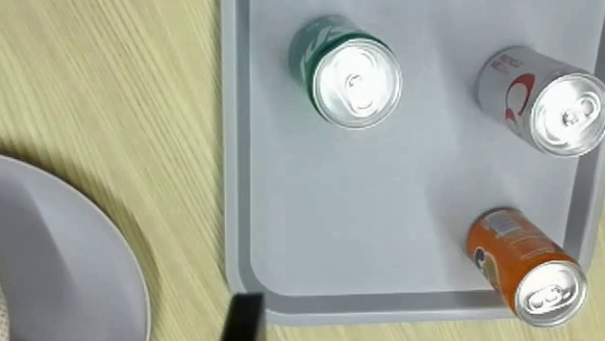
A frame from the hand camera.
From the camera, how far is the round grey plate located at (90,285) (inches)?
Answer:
21.7 in or so.
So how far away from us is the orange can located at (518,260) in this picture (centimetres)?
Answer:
Approximately 50.1 cm.
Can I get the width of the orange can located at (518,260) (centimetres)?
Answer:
5.5 cm, roughly.
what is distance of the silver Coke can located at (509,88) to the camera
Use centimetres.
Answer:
The silver Coke can located at (509,88) sits about 47.4 cm away.
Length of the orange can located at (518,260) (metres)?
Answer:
I'd say 0.110 m.
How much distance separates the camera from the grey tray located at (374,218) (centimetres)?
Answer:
Roughly 56.5 cm from the viewpoint.
